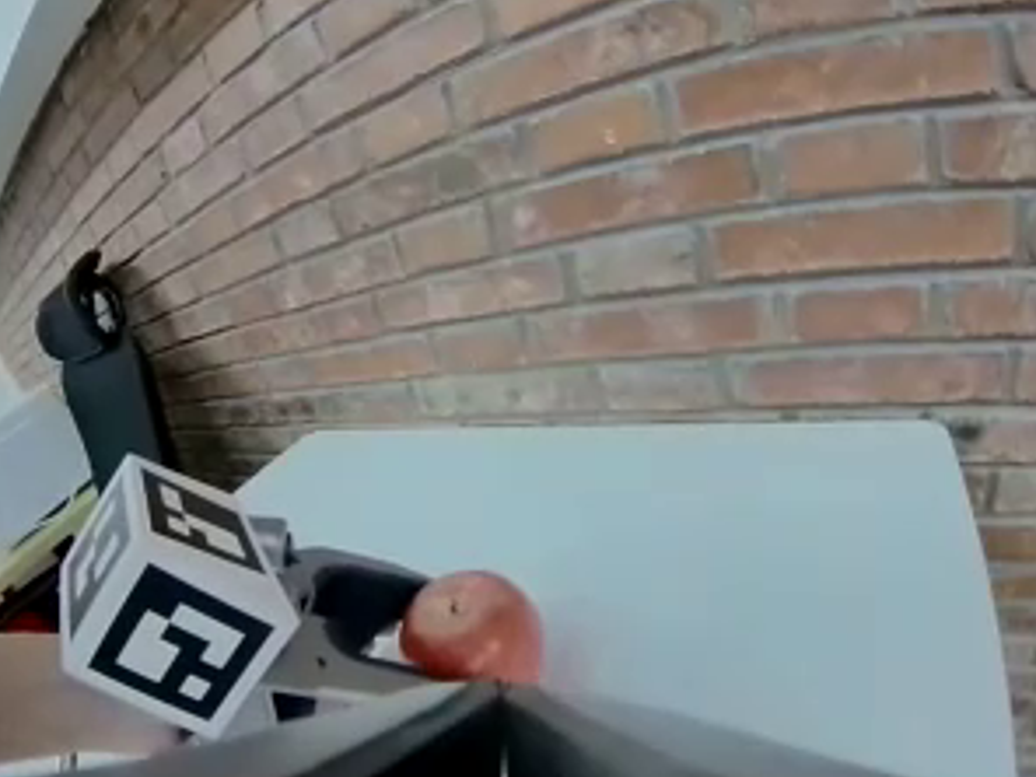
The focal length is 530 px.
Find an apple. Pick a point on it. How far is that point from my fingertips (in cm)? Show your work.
Where the fingertips would meet: pixel (496, 684), depth ≈ 10.7 cm
Apple: pixel (467, 631), depth ≈ 25.9 cm
Ahead = object depth − fingertip depth = 25.9 − 10.7 = 15.2 cm
Right of the fingertips ≈ -2.4 cm
Down from the fingertips ≈ 4.7 cm
Distance = √(ahead² + right² + down²) = √(15.2² + (-2.4)² + 4.7²) = 16.1 cm
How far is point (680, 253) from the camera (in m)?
0.41
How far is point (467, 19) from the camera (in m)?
0.37
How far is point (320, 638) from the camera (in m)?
0.23
